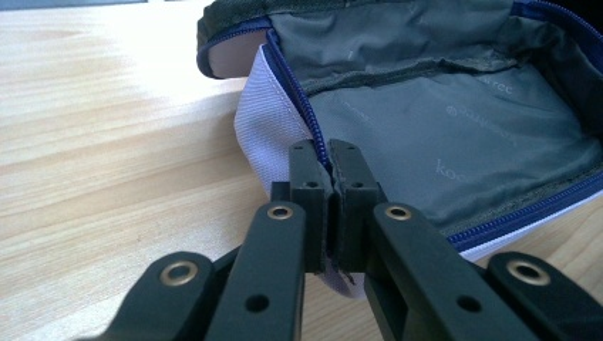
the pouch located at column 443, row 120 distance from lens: 0.168 m
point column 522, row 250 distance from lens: 0.225 m
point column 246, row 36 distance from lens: 0.146 m
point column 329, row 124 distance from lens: 0.148 m
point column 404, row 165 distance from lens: 0.144 m
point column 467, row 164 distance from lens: 0.154 m
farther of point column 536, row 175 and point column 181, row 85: point column 181, row 85
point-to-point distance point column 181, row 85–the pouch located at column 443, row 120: 0.194 m
